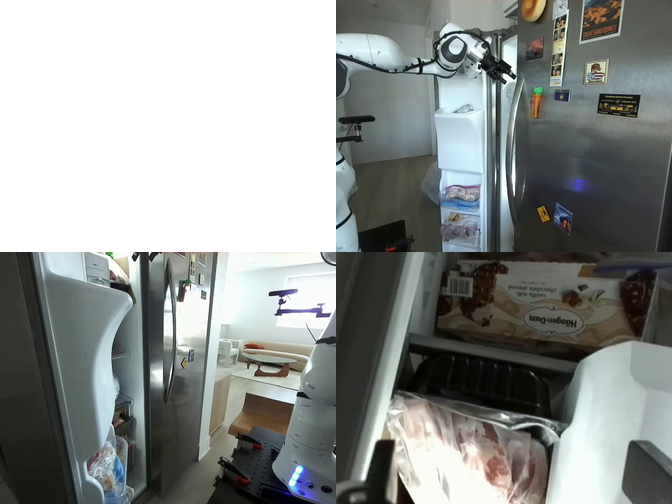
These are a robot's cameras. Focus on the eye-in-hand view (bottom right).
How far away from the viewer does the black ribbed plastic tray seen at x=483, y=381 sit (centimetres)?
37.6 centimetres.

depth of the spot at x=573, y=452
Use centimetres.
33.6 centimetres.

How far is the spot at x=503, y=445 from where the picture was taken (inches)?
14.6 inches.

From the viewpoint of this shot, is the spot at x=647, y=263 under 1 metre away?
Yes.

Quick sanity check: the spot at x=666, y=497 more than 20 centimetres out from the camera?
No.

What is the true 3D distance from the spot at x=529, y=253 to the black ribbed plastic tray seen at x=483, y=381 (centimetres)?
34.5 centimetres.

